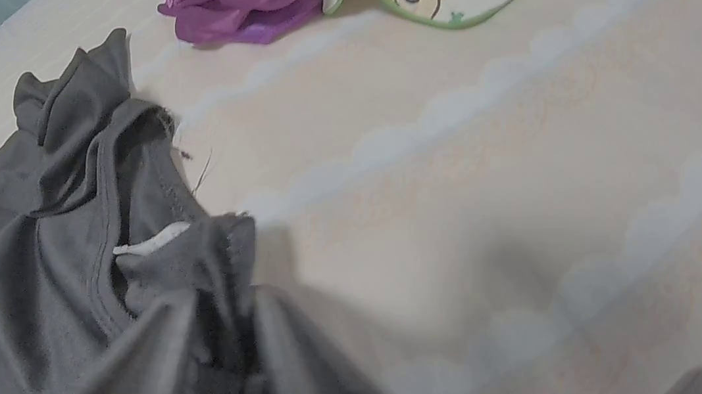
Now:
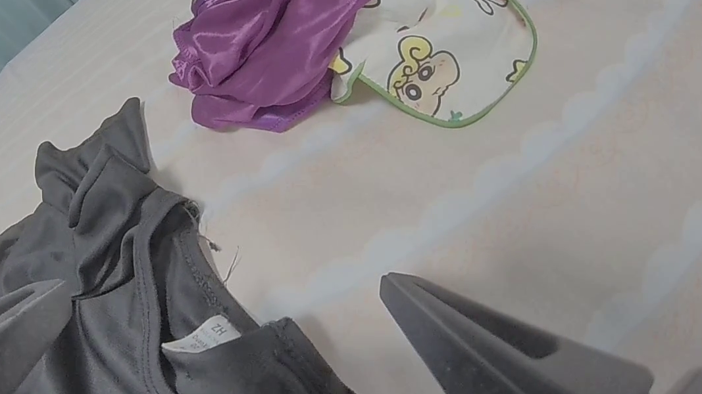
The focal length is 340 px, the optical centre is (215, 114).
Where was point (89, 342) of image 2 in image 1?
[43, 262]
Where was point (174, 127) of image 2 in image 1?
[157, 51]
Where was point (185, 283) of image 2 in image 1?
[150, 191]
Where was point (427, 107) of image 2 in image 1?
[426, 9]
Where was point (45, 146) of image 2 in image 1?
[26, 76]
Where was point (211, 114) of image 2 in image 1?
[195, 27]
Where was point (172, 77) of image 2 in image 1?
[161, 7]
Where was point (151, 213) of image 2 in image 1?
[120, 119]
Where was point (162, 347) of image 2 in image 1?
[114, 255]
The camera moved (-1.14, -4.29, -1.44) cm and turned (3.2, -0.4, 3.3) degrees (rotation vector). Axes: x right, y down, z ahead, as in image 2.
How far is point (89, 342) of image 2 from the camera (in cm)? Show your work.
Match in image 1: (43, 262)
Lens distortion: too large to triangulate
Estimated depth ~ 17.2 cm
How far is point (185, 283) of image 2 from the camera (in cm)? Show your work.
Match in image 1: (150, 191)
Lens distortion: too large to triangulate
Estimated depth ~ 16.7 cm
